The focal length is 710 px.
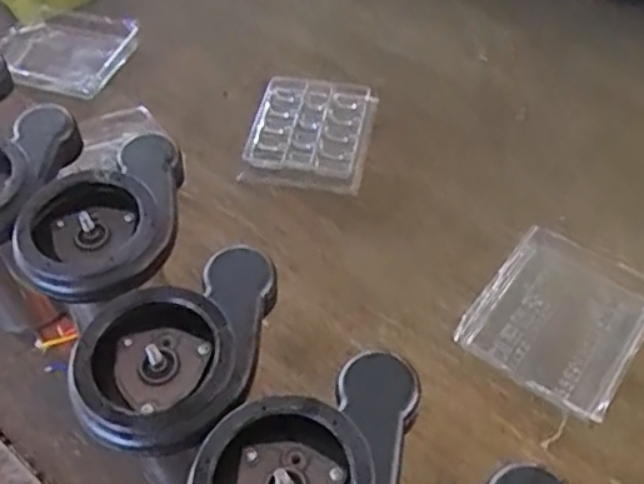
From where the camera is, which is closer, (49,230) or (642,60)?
(49,230)

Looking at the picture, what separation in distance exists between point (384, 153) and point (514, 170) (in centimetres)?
15.3

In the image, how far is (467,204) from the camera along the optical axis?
2.614 ft

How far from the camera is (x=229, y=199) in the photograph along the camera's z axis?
0.798 meters

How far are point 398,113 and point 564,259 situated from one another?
0.285m

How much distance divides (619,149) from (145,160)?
55.5cm

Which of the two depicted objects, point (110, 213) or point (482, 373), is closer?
point (110, 213)

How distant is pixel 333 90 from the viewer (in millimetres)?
904

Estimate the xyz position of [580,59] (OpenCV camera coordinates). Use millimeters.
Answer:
(355, -251, 969)

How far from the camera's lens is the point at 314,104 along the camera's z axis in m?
0.897

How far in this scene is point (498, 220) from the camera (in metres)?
0.788

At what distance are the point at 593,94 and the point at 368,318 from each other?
447mm

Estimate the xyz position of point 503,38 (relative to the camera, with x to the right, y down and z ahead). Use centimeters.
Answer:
(25.9, -29.1, 100.8)

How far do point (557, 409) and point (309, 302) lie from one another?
0.846 feet

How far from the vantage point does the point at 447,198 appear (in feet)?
2.628

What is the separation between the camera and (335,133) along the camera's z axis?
0.865 meters

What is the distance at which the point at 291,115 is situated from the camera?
0.896m

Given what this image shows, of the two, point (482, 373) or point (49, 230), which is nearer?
point (49, 230)

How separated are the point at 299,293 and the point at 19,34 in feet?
1.984

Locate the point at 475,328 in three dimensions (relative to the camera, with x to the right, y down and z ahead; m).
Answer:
(0.149, 0.084, 0.686)

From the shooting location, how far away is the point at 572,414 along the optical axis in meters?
0.638

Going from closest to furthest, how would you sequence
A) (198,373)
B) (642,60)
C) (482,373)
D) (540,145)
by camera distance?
(198,373) < (482,373) < (540,145) < (642,60)

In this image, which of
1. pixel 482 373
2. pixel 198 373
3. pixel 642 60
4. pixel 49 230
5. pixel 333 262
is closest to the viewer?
pixel 198 373
